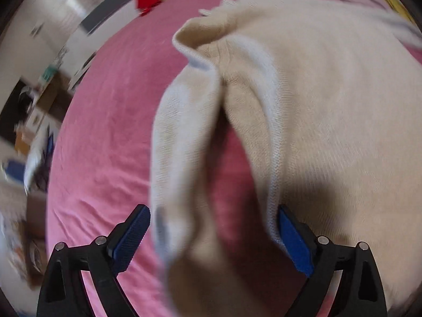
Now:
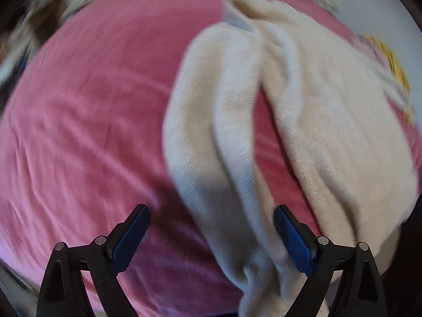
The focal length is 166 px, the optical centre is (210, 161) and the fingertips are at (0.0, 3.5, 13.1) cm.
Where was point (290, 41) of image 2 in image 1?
[262, 49]
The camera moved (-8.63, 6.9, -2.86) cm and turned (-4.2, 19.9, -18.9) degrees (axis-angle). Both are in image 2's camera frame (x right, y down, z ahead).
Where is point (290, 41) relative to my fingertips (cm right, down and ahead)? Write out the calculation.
In image 1: (262, 49)
Lens distortion: too large to triangulate
Estimated depth ≈ 17.1 cm
Right of the camera ≈ 11.6 cm
Down from the camera ≈ -17.3 cm
From the fingertips = (right, down, depth) − fingertips = (11.6, -17.3, 17.1) − (0.0, 3.5, 13.1) = (11.6, -20.8, 4.0) cm
Between the fingers? no
